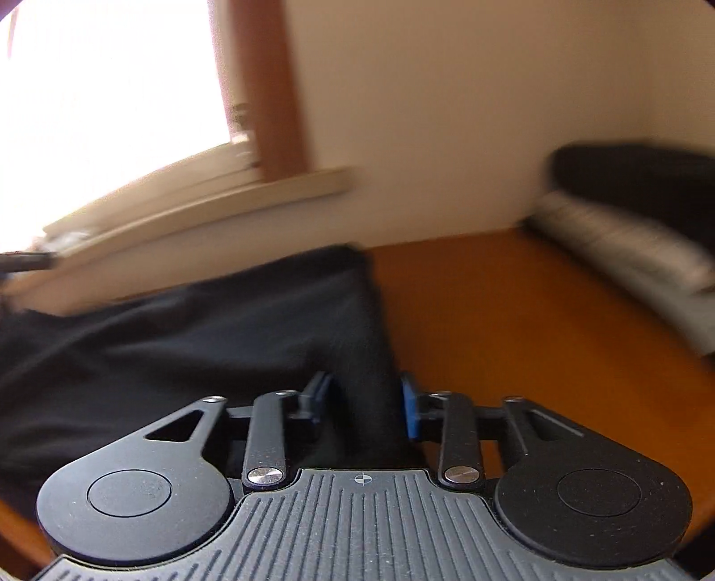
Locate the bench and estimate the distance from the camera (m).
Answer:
(491, 322), 0.248 m

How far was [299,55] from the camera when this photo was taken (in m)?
0.349

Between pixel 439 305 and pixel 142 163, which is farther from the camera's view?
pixel 142 163

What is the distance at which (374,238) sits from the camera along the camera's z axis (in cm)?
46.2

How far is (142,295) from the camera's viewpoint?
1.540 feet

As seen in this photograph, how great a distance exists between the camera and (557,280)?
28.6 centimetres

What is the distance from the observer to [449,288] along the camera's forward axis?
317 millimetres

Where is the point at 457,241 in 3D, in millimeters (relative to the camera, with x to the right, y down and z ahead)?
(119, -76, 437)

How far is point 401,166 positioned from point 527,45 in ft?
0.916

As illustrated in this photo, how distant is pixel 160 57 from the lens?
41.4 centimetres

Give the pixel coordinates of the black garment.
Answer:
[201,330]

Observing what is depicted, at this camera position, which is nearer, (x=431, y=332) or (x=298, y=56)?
(x=431, y=332)

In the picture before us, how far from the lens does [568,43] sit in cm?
33.6

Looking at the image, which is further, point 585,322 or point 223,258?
point 223,258

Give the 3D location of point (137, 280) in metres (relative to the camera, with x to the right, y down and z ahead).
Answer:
(-0.378, -0.029, 0.458)

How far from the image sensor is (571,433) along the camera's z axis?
0.067 metres

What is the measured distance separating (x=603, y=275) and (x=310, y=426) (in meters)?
0.315

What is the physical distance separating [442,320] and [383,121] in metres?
0.283

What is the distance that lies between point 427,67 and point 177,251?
44.2 cm
